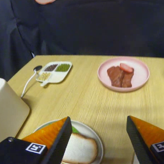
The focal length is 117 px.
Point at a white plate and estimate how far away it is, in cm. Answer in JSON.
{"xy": [96, 138], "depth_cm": 23.7}
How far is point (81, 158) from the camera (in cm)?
19.7
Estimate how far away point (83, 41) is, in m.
0.709
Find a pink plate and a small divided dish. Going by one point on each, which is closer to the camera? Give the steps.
Pink plate: at (140, 76), depth ≈ 44.4 cm
Small divided dish: at (55, 71), depth ≈ 52.5 cm
Compare the depths: 44.4 < 52.5
Closer: pink plate
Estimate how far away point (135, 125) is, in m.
0.113
